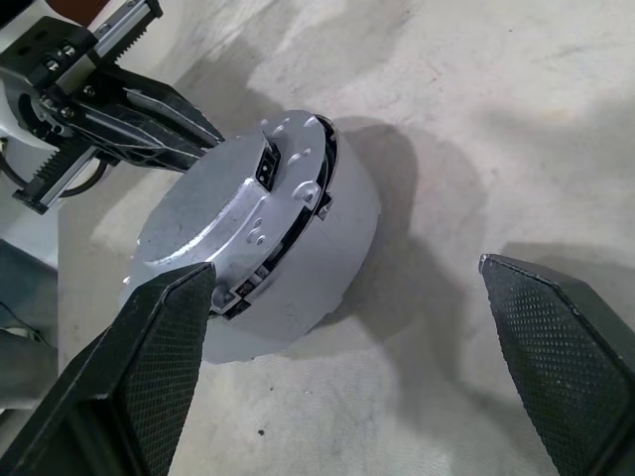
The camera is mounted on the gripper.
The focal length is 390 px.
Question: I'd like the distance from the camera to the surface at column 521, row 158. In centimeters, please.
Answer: 11.7 centimeters

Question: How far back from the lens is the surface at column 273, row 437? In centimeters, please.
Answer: 12.3 centimeters

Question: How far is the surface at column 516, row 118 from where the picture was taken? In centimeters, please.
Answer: 12.4 centimeters

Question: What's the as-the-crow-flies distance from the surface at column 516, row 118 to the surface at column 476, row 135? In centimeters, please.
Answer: 1.3 centimeters

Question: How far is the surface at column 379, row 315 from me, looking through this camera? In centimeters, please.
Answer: 11.9 centimeters

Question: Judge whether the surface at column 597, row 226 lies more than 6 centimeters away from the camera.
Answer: Yes

